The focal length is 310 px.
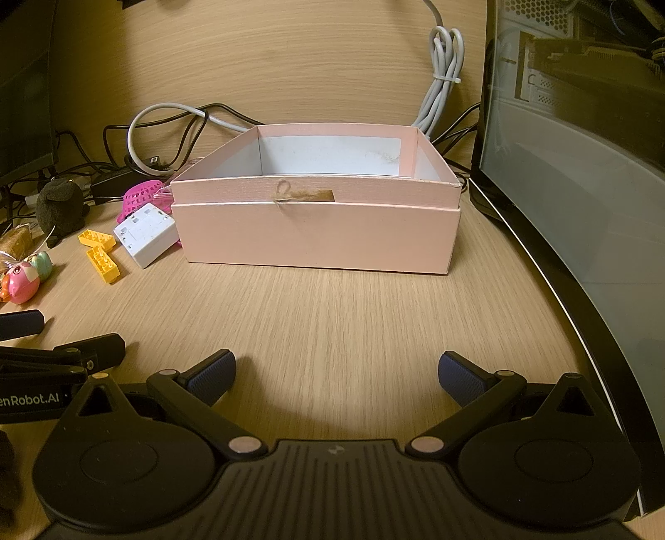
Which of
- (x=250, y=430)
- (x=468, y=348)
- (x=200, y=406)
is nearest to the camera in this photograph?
(x=200, y=406)

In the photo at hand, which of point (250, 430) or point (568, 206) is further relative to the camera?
point (568, 206)

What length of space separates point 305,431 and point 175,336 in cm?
9.8

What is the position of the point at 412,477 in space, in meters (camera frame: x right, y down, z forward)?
(0.013, 0.035, 0.048)

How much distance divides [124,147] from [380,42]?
0.41 metres

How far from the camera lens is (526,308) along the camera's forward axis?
7.26 inches

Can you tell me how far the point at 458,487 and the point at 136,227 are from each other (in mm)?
301

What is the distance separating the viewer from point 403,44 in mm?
290

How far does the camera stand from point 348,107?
0.35 meters

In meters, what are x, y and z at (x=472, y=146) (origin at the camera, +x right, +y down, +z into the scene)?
(0.174, -0.186, 0.352)

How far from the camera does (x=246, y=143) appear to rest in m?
0.31

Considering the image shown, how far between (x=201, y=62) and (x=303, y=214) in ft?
1.06

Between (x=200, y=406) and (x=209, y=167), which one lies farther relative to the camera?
(x=209, y=167)

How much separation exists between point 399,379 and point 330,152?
28.7cm

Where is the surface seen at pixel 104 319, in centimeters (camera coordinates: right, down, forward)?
(-16.5, 2.3, 17.1)

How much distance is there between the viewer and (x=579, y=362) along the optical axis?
14.4 cm

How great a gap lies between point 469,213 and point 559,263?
0.14m

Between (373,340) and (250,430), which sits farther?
(373,340)

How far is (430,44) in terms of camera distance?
26.6 centimetres

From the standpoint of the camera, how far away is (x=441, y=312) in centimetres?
18.2

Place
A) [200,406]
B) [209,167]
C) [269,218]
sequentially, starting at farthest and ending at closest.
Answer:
[209,167], [269,218], [200,406]

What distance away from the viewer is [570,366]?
0.471 feet

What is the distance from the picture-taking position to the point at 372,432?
123 millimetres
